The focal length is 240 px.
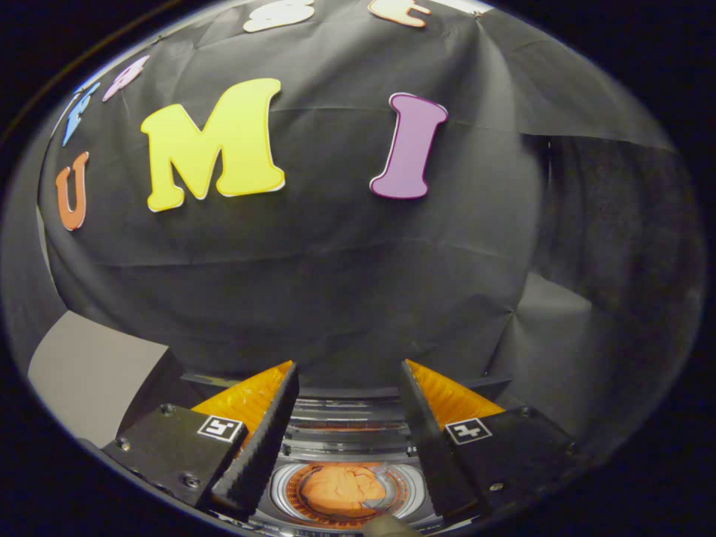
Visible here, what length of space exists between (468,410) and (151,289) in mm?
774

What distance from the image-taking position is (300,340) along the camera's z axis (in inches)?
27.03

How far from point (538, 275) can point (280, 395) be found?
595 mm

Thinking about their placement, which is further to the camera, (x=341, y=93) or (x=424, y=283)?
(x=424, y=283)

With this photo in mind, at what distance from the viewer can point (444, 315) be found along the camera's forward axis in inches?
24.55

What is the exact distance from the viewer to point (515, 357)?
0.494 metres

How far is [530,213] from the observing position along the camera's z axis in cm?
42.4

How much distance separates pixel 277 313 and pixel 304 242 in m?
0.248

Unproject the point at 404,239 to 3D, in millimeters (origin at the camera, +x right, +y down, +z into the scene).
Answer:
(111, -79, 564)

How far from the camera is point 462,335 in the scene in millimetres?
619

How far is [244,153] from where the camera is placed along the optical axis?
1.237ft

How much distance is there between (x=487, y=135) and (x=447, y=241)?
0.312 metres

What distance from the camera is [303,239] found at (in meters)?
0.518

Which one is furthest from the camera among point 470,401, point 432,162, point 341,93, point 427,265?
point 427,265

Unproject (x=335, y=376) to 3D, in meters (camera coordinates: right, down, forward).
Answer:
(-0.084, 0.461, 0.810)

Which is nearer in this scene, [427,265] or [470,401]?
[470,401]

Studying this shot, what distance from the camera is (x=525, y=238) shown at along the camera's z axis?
450 mm
